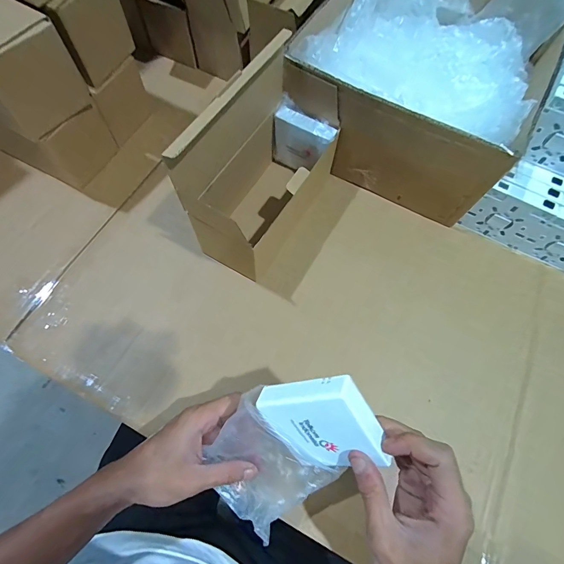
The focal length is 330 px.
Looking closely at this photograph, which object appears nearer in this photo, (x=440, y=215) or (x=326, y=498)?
(x=326, y=498)

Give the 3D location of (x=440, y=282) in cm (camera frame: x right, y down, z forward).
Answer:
(21.8, 0.1, 46.0)

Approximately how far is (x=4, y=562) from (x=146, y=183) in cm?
44.8

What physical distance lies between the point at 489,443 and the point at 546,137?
0.376m

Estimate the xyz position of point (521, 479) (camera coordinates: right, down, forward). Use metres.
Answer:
(0.273, 0.225, 0.380)

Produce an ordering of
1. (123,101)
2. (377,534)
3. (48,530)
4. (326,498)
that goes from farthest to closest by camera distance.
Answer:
(123,101), (326,498), (48,530), (377,534)

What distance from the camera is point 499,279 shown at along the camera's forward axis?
47.9 cm

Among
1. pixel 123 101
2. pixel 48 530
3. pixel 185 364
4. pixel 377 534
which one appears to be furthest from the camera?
pixel 123 101

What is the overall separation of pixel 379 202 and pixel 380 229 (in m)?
0.050

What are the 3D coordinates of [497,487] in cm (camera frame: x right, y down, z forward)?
(24.3, 23.2, 37.6)

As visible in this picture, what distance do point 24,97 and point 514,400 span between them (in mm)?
671

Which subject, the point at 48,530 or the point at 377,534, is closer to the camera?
the point at 377,534

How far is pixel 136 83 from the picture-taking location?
0.513 m

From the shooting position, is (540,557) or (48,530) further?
(540,557)

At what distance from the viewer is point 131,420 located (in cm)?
37.7

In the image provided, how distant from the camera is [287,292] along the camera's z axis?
1.494 feet

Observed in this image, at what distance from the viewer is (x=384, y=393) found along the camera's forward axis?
417 millimetres

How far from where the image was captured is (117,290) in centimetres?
45.1

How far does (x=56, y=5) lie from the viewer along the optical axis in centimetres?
36.7

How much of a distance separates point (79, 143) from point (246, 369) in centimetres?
38.4

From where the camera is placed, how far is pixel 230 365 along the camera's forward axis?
43.6 centimetres

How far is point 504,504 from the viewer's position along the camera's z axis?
36.9 centimetres

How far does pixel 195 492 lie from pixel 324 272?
29.6 cm
